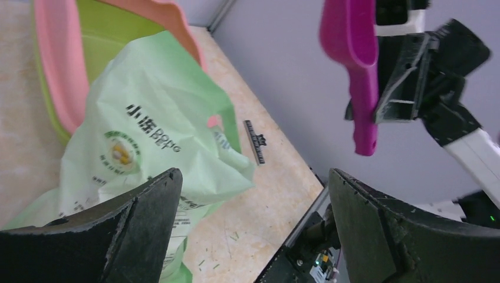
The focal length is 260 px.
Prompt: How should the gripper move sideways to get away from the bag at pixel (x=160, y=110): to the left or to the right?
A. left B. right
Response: B.

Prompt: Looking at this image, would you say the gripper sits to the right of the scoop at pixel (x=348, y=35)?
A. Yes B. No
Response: B.

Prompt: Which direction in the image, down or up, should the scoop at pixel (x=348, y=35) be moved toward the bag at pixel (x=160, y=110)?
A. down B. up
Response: A.

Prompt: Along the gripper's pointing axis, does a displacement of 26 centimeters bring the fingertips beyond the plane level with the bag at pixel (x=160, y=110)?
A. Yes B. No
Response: A.

